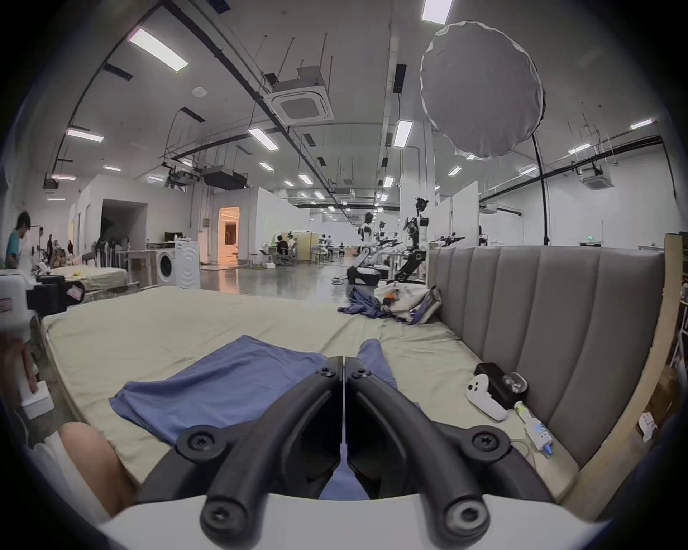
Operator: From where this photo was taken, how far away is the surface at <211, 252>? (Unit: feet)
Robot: 22.1 ft
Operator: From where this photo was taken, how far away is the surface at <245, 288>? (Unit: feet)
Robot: 12.1 ft
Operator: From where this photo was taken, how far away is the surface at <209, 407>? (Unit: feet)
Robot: 0.9 ft
